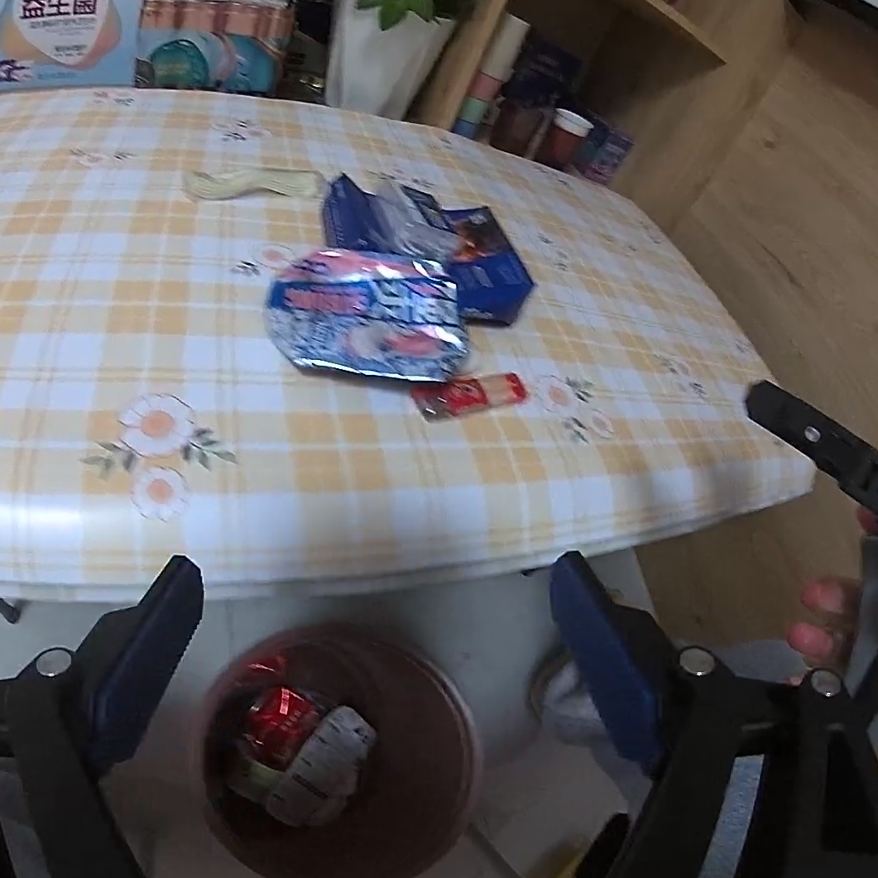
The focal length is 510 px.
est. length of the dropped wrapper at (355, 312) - 11.7 centimeters
